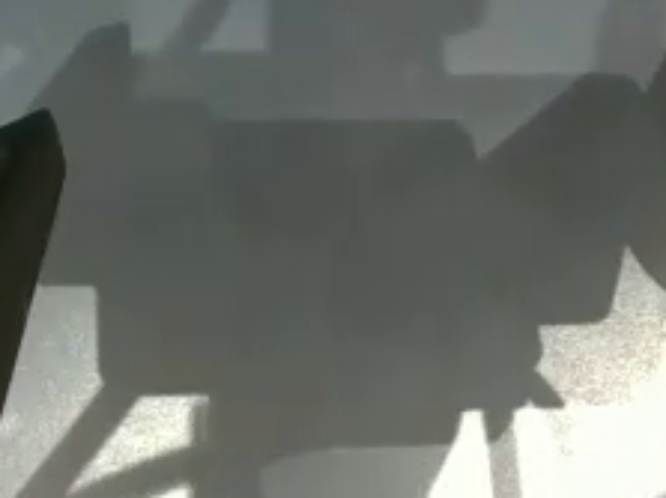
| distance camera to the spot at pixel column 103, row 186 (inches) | 6.7 |
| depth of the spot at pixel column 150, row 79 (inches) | 6.6 |
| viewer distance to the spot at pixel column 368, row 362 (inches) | 6.7 |
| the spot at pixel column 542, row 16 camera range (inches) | 6.5 |
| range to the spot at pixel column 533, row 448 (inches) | 6.6 |
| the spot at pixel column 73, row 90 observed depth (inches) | 6.6 |
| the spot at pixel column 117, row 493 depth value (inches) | 6.8 |
